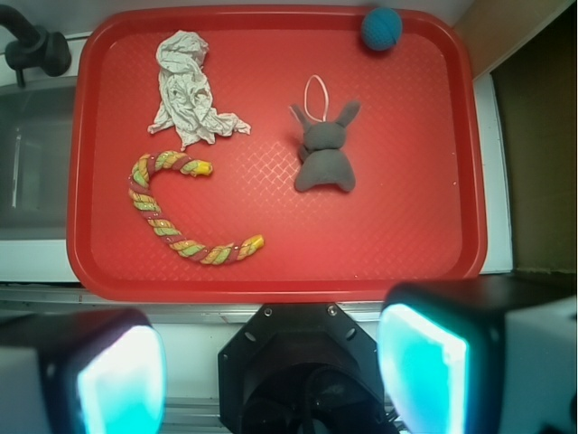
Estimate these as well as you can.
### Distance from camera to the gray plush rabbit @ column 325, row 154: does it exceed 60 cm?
No

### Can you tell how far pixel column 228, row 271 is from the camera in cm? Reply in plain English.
In this image, the depth of pixel column 228, row 271 is roughly 29.2 cm.

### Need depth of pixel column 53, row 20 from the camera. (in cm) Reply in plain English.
Seen from the camera, pixel column 53, row 20 lies at a depth of 29.5 cm.

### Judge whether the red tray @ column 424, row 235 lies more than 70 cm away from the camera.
No

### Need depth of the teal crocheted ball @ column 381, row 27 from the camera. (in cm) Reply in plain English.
The distance from the camera to the teal crocheted ball @ column 381, row 27 comes out to 28.6 cm.

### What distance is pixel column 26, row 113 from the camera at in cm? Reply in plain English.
The estimated depth of pixel column 26, row 113 from the camera is 31.3 cm.

